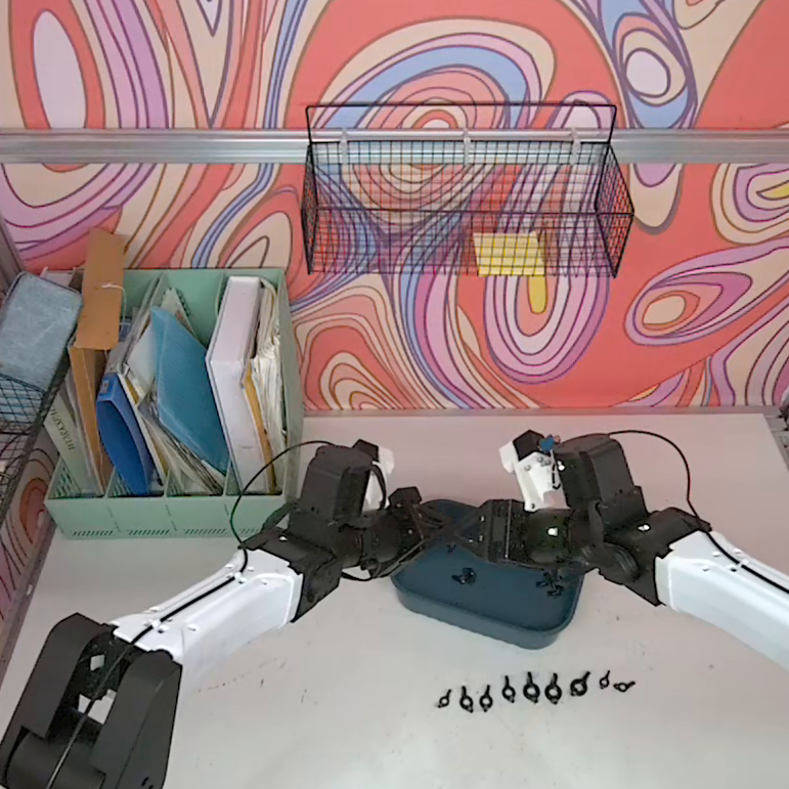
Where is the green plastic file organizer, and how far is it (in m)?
(186, 431), 0.969 m
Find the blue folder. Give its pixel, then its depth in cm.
(185, 397), 96.0 cm
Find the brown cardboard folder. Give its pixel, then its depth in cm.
(102, 322), 87.4 cm
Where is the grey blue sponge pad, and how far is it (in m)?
(35, 325), 0.824 m
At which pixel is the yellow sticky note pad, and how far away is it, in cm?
(523, 260), 84.4 cm
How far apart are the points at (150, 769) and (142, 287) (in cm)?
73.7
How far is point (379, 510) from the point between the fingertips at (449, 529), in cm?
10.4
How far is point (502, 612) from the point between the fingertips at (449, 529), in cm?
15.0
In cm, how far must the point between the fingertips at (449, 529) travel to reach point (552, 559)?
15.2
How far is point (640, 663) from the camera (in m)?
0.95
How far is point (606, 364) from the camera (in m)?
1.20
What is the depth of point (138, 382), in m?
0.93
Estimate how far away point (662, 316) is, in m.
1.14
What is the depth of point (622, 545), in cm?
65.8
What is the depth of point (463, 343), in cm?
117.0
